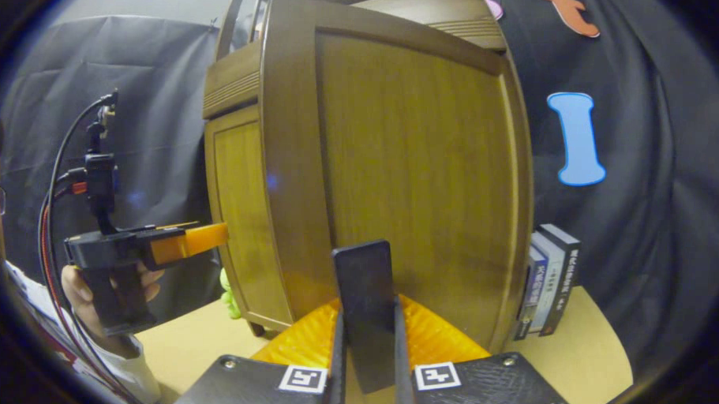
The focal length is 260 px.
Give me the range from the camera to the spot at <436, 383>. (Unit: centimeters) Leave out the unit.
6

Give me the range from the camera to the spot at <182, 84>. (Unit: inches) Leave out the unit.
29

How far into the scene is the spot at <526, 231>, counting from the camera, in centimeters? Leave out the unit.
26

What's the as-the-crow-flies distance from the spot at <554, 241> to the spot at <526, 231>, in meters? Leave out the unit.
0.21

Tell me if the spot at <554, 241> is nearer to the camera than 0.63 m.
yes

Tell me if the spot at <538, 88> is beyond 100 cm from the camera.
no

